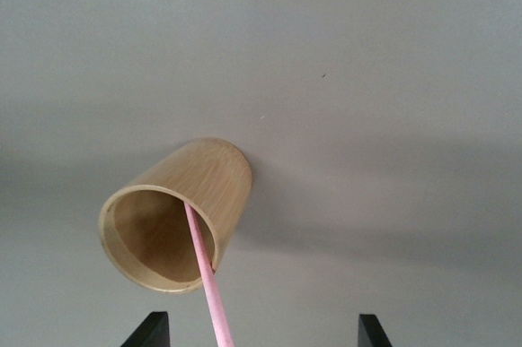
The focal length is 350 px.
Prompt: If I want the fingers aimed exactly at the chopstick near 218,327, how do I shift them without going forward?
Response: 1 in left, 1 in down

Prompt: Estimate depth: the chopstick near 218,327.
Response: 8 in

